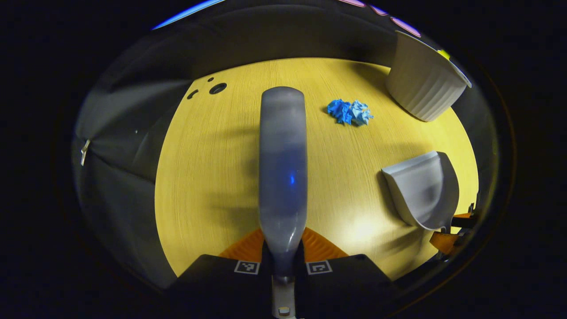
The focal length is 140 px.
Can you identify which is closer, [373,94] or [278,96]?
[278,96]

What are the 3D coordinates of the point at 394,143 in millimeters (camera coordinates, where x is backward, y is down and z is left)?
(-217, -41, -223)

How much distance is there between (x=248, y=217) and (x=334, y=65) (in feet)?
1.72

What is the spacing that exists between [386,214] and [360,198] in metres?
0.06

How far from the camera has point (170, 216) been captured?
206 millimetres

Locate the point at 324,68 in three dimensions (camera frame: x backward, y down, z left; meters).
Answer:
(-0.333, -0.325, -0.127)

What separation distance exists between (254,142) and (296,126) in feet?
0.48

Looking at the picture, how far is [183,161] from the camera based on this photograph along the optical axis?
252 millimetres

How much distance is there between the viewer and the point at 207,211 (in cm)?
20.7

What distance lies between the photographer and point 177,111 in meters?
0.33

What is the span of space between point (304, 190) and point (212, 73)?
1.846 ft

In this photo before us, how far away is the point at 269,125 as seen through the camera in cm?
11.7

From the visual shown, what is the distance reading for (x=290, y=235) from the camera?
10.2 cm

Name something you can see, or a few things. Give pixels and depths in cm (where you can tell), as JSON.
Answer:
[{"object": "bin", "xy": [423, 87]}, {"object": "dustpan", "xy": [423, 192]}, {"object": "broom", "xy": [282, 168], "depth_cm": 11.0}, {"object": "blue trash", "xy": [350, 111], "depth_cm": 23.0}, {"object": "desk", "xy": [212, 177], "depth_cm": 23.1}]

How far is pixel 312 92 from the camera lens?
288 millimetres

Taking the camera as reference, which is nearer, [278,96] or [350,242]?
[278,96]

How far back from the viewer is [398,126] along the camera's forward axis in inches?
9.05

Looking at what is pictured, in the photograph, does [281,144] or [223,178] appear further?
[223,178]
